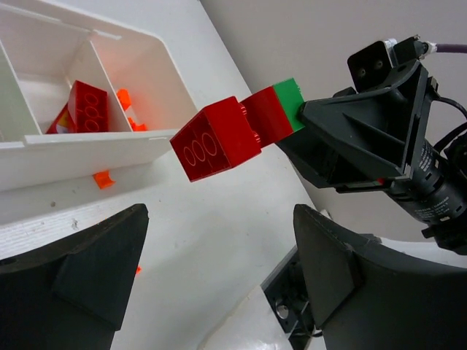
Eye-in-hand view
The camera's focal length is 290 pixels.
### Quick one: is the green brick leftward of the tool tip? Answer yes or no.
No

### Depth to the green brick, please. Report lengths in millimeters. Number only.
177

